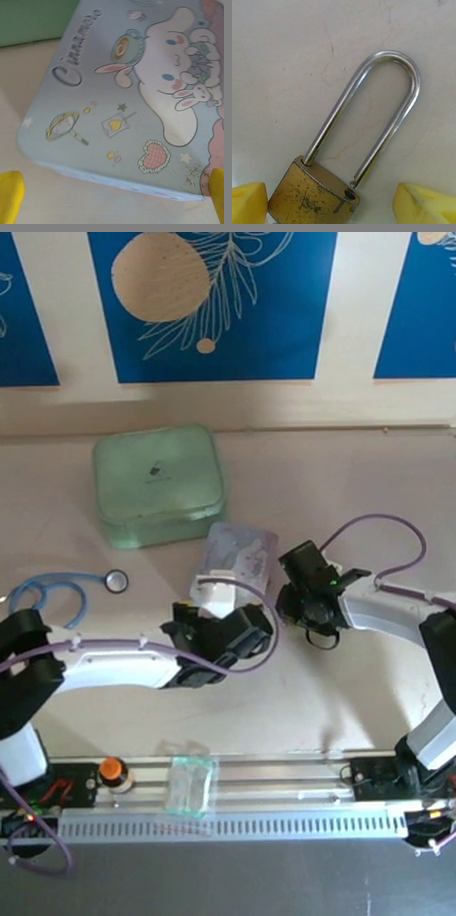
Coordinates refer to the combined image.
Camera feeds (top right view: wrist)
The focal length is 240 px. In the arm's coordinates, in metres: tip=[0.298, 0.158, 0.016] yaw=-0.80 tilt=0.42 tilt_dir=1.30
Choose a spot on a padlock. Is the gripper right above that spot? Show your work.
Padlock: at (309, 202)
Spot straight below the gripper: (334, 194)
Error right in the image ~ -0.008 m
Error up in the image ~ -0.001 m
Image right, in the arm's axes = (cos(yaw), sin(yaw)) = (cos(-0.80), sin(-0.80)) = (0.697, -0.717)
Image up, in the arm's axes = (-sin(yaw), cos(yaw)) = (0.717, 0.697)
Move = error right * image right + error up * image up = -0.008 * (0.697, -0.717) + (-0.001) * (0.717, 0.697) = (-0.006, 0.005) m
New position = tip + move = (0.298, 0.158) + (-0.006, 0.005) = (0.292, 0.163) m
Distance to move = sqrt((-0.006)**2 + 0.005**2) = 0.008 m
Lined up (within 0.02 m)? 0.008 < 0.02, so yes
